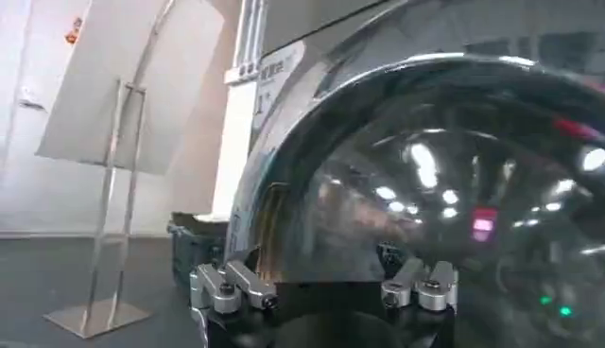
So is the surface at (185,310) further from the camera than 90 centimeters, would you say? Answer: yes
